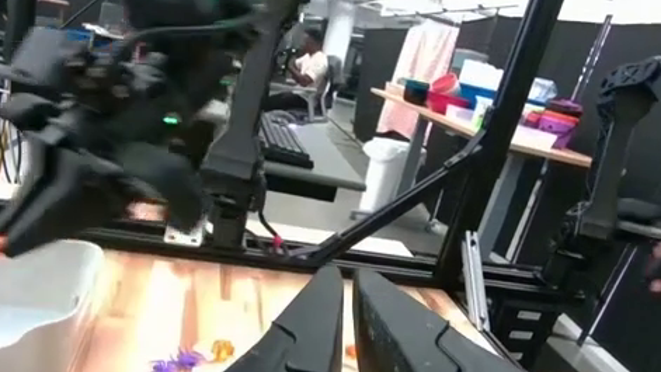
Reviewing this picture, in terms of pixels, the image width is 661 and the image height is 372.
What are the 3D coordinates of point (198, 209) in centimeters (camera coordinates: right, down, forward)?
(-8.2, 1.5, 27.8)

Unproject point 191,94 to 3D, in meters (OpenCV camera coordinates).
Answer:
(-0.101, -0.066, 0.329)

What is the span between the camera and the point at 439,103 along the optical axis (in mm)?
2724

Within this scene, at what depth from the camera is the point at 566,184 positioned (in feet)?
8.284

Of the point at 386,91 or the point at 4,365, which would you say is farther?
the point at 386,91

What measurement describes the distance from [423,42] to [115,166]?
422.2 centimetres

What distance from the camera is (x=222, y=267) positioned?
62.5 cm

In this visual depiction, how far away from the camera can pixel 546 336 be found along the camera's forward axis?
0.804m

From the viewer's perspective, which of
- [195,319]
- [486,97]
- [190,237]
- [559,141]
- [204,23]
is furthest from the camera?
[486,97]

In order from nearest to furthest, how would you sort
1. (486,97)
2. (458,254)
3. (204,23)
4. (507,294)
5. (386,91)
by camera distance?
(204,23) → (458,254) → (507,294) → (486,97) → (386,91)

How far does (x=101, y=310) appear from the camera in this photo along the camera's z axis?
1.531 feet

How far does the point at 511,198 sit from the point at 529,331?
1.824 metres

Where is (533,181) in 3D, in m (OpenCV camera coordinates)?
(1.148, -0.021, 2.634)

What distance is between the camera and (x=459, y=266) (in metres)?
0.720

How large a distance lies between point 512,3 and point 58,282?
4492mm

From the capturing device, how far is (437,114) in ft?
8.547

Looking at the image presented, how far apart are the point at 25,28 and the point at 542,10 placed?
897mm

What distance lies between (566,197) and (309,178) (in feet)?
6.612

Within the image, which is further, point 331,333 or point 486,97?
point 486,97

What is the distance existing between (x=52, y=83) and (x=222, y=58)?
0.118 meters

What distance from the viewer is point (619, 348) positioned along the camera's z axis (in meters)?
2.333

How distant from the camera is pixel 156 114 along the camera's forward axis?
0.311 metres
